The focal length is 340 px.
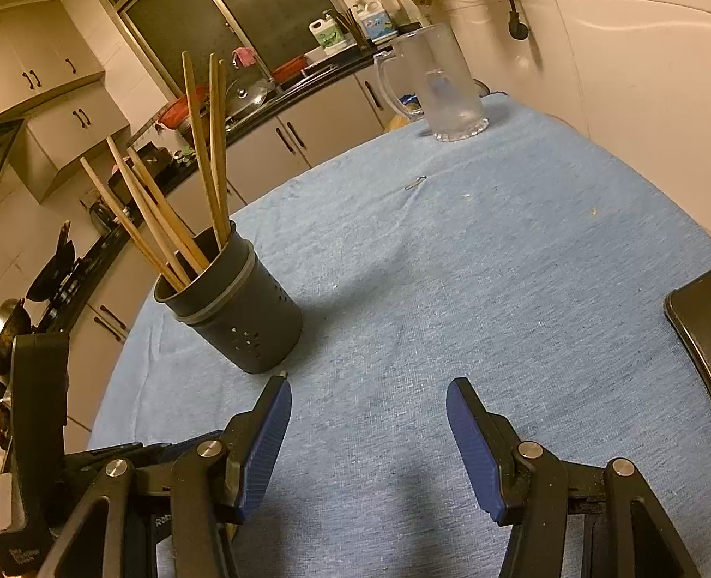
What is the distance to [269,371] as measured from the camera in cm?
25.5

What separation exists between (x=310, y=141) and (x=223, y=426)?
1320mm

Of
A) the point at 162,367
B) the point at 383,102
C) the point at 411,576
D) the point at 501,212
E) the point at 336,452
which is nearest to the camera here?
the point at 411,576

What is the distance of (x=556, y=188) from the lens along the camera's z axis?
0.778ft

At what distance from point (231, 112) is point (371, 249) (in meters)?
1.836

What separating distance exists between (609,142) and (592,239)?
0.347 m

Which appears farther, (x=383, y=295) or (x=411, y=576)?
(x=383, y=295)

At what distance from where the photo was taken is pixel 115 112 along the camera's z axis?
145.4cm

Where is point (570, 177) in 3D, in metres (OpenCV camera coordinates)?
(0.187, -0.099, 0.238)

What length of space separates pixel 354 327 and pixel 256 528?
15.7cm

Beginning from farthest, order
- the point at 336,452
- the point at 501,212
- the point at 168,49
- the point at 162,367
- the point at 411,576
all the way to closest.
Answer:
1. the point at 168,49
2. the point at 162,367
3. the point at 501,212
4. the point at 336,452
5. the point at 411,576

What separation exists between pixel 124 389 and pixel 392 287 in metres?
0.390

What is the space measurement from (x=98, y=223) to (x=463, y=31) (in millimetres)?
1912

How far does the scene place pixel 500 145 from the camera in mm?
322

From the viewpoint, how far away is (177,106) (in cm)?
140.1

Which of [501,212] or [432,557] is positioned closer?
[432,557]

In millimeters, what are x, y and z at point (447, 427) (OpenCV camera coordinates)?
(48, 73, 160)

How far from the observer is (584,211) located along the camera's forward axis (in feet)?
0.680

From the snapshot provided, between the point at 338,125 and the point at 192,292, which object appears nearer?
the point at 192,292

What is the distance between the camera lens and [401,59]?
1.094 feet

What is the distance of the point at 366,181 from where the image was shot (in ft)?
1.324

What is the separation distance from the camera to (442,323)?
8.20 inches

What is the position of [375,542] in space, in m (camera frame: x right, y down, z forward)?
(0.009, 0.126, 0.132)
